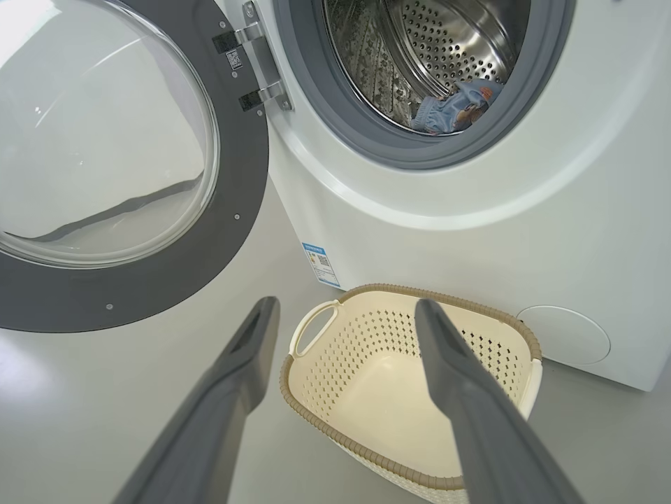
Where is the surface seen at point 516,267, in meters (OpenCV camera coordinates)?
(0.202, 0.018, 0.380)

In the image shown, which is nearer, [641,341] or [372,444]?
[641,341]

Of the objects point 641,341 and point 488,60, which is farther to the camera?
point 488,60

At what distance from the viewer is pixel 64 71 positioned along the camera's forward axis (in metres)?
0.339

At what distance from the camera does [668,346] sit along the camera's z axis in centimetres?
32.1

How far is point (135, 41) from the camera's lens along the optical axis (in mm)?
359

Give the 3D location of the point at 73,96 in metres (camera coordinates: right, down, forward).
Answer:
(-0.274, -0.163, 0.348)

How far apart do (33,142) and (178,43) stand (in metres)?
0.187

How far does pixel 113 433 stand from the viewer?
0.602m

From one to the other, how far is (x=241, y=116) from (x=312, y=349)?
12.64 inches

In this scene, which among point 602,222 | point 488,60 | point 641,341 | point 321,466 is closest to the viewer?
point 602,222

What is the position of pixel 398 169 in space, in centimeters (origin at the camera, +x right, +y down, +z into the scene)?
(8.0, -10.3, 43.0)

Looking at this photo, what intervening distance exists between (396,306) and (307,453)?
236mm

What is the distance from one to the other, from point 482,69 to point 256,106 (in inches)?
16.60

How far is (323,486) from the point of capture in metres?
0.427

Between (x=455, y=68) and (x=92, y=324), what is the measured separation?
71.9 cm

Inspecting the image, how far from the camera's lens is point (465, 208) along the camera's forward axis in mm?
396

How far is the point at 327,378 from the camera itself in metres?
0.477

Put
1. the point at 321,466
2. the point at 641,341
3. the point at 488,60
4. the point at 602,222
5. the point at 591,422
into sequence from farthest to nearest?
1. the point at 488,60
2. the point at 321,466
3. the point at 591,422
4. the point at 641,341
5. the point at 602,222

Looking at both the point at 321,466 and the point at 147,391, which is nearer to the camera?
the point at 321,466

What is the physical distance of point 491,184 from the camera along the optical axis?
1.175ft

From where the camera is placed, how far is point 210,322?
774mm

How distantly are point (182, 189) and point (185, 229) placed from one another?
0.184 ft
